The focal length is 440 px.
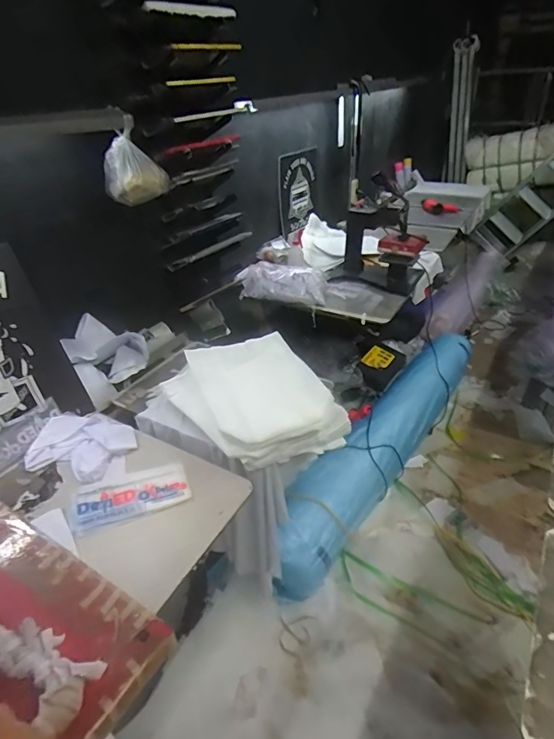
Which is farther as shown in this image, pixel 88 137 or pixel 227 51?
pixel 227 51

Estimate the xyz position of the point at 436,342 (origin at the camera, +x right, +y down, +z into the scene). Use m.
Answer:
(0.885, -0.148, 2.454)

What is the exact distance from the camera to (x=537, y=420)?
7.170ft

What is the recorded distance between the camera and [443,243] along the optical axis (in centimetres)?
229.7

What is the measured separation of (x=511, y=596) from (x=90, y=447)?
1.442 meters

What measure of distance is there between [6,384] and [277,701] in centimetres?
118.5

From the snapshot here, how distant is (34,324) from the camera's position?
113.7 centimetres

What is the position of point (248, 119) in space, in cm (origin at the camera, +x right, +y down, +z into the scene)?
(-10.1, -89.8, 158.7)

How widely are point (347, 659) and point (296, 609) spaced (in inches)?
8.97

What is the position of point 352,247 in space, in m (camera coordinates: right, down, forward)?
(0.345, -0.558, 2.025)

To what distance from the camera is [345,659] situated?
1.375m

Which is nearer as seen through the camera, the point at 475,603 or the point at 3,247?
the point at 3,247

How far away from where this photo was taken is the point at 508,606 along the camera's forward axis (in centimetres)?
147.1

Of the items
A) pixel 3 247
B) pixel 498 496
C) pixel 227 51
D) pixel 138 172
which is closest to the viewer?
pixel 3 247

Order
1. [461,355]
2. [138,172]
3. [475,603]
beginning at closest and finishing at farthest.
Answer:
[138,172] → [475,603] → [461,355]

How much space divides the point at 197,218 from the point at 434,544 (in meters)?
1.547

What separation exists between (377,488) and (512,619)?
59.8 cm

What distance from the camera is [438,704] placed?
1346 mm

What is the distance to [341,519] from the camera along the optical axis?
167.4 cm

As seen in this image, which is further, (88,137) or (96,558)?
(88,137)

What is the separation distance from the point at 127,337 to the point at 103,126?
541mm

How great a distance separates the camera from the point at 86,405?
4.135 ft

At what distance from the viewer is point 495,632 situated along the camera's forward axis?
142.5 cm
